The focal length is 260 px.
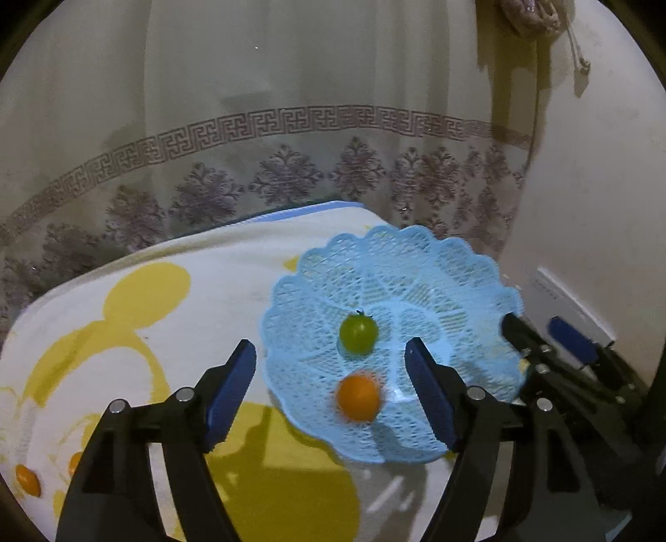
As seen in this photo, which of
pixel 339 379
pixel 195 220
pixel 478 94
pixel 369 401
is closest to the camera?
pixel 369 401

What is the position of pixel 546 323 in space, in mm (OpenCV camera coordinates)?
(791, 178, 674)

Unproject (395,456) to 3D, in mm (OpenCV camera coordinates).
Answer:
(35, 98, 110)

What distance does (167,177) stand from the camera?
348mm

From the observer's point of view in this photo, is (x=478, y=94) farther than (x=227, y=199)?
Yes

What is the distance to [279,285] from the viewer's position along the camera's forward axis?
0.21 metres

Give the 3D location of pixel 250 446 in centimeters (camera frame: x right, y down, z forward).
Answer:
(-6.3, 13.4, 16.1)

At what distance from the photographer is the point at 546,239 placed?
0.64m

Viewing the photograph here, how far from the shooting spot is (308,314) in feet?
0.74

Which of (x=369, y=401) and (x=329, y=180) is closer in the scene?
(x=369, y=401)

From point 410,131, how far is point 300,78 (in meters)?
0.22

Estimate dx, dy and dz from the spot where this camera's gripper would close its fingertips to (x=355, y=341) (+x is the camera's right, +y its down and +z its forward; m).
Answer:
(0.022, 0.021, 0.078)

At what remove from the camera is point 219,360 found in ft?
0.72

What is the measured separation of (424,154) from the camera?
0.48 metres

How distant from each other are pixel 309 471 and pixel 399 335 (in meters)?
0.15

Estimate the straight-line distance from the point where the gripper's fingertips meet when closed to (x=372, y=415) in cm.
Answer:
6.8

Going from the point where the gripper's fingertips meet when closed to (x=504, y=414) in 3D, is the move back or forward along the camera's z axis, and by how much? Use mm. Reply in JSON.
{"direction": "back", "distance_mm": 71}

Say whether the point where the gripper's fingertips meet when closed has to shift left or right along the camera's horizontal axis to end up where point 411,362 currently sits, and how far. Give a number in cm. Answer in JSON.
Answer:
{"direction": "right", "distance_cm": 3.7}

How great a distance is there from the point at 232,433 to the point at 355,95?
0.54m

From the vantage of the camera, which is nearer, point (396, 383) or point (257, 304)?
point (396, 383)

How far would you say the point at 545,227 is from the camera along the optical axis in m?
0.63

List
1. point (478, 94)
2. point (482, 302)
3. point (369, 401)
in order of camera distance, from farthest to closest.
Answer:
point (478, 94) > point (482, 302) > point (369, 401)

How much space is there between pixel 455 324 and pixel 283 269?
20.6 centimetres

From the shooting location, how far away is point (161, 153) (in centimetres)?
31.7

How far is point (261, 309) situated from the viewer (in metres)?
0.27

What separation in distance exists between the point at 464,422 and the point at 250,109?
0.47 metres

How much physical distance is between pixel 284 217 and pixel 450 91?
1.384 feet
